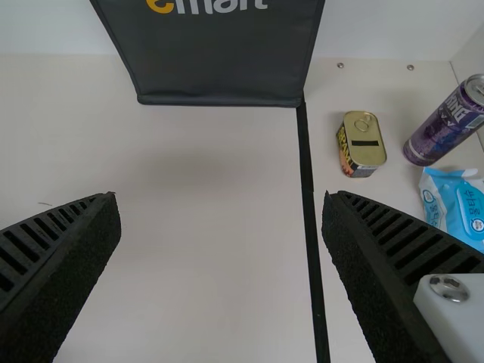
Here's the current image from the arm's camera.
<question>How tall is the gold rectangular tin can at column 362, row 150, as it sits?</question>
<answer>47 mm</answer>
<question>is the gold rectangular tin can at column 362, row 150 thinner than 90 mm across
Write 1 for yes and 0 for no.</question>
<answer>1</answer>
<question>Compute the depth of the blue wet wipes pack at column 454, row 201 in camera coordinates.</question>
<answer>410 mm</answer>
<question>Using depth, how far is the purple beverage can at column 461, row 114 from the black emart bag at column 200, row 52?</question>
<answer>366 mm</answer>
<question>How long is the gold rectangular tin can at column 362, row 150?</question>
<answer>109 mm</answer>
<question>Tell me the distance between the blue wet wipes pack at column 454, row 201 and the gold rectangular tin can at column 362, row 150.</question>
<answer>141 mm</answer>
